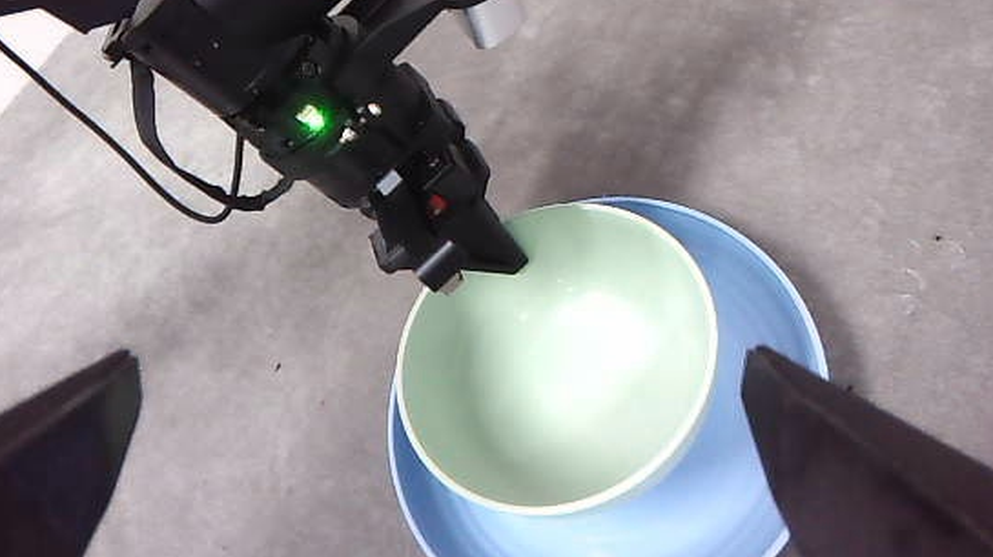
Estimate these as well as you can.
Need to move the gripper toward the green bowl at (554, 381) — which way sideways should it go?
right
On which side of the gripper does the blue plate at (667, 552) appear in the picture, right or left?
right
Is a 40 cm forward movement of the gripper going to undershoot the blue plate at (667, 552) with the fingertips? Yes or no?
no
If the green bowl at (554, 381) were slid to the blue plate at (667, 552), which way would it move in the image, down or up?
down
